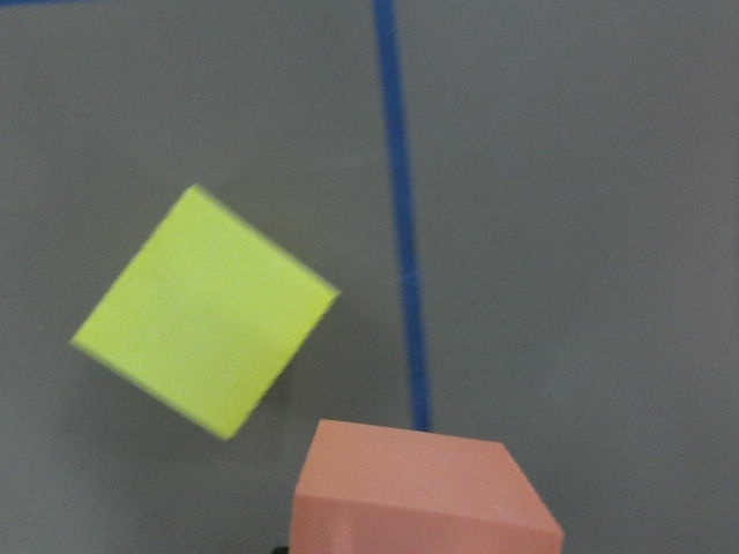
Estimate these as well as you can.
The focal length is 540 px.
Of the point at (403, 118) and the point at (298, 528), the lower depth value goes to the point at (298, 528).
Between the point at (6, 272) and the point at (646, 508), the one that lies farther from the camera is the point at (646, 508).
The point at (298, 528) and the point at (646, 508) sit about 253 millimeters from each other.
For the point at (713, 300) versus the point at (289, 473), the deeper object is the point at (713, 300).
The camera sees the point at (460, 225) at a depth of 252 millimeters.
The distance separating the point at (289, 473) and the point at (6, 272) is roughly 146 millimeters.
A string stretched from the point at (460, 225) to the point at (403, 118) would measure 56 millimeters.
